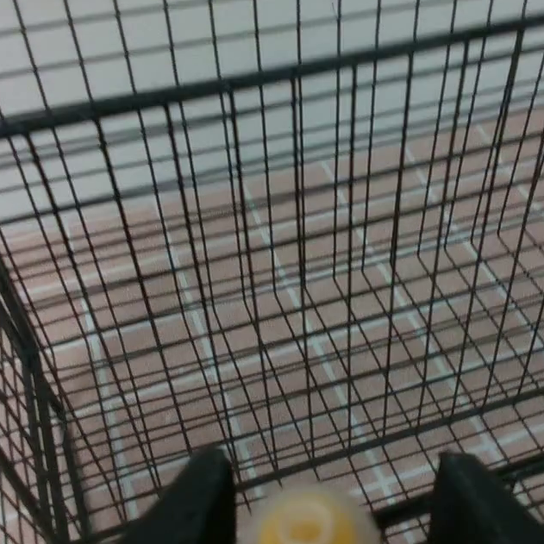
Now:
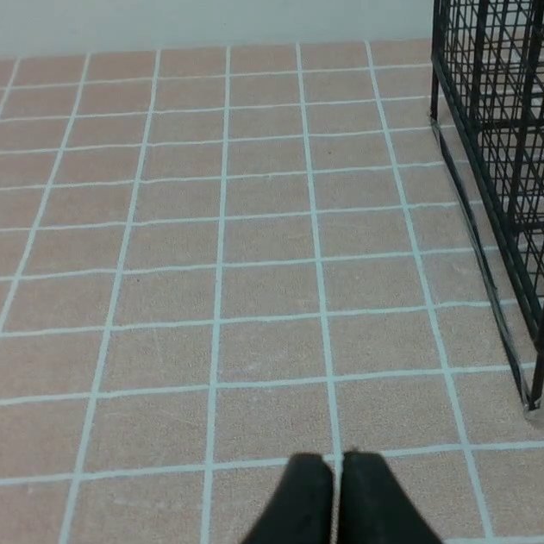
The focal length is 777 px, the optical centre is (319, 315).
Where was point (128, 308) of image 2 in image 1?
out of view
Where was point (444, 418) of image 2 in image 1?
out of view
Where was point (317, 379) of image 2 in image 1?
out of view
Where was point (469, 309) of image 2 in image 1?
out of view
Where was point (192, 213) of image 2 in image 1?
out of view
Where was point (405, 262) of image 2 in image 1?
out of view
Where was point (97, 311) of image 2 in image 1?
out of view
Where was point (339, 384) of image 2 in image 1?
out of view
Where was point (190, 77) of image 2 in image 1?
out of view
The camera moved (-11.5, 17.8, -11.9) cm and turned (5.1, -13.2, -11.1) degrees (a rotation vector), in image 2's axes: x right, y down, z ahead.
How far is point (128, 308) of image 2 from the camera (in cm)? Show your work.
Match in image 1: out of view, so can't triangulate
Depth by eye: about 35.8 cm
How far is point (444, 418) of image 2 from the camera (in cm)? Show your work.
Match in image 1: out of view, so can't triangulate
Depth by eye: about 30.5 cm
